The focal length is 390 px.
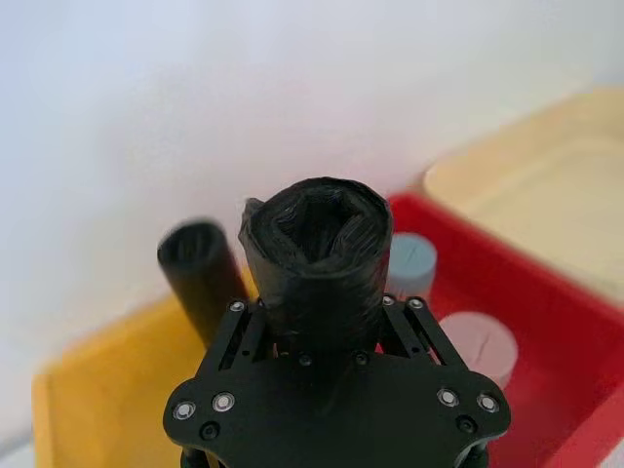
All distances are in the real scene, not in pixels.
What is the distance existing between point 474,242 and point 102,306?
0.31 m

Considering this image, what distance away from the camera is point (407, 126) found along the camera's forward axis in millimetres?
395

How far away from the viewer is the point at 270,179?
0.32 metres

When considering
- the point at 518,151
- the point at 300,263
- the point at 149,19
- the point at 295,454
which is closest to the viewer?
the point at 295,454

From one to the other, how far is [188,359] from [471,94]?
0.41m

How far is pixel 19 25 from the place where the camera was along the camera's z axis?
19.5cm

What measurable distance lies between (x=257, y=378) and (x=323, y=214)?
59 millimetres

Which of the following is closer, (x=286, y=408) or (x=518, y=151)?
(x=286, y=408)

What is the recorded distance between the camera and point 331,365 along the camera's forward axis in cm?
11.7

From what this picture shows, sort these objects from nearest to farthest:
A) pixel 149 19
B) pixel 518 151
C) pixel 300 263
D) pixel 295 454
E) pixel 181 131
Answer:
pixel 295 454 → pixel 300 263 → pixel 149 19 → pixel 181 131 → pixel 518 151

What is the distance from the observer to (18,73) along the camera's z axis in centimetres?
20.1

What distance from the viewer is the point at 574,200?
49.6 centimetres

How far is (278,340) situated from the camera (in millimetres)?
139

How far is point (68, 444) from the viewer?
27.4cm

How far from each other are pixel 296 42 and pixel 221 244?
0.17 m

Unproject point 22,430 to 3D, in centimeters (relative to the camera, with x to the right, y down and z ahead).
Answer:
(-22.9, 15.5, 30.2)

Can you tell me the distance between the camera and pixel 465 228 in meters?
0.35

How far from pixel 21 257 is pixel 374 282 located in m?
0.23

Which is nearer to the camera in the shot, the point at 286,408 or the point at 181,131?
the point at 286,408

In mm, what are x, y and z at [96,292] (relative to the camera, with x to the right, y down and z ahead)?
(-155, 41, 274)

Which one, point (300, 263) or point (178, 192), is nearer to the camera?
point (300, 263)

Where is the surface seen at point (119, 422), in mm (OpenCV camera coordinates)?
(-158, 155, 313)

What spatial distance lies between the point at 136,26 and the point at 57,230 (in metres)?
0.13
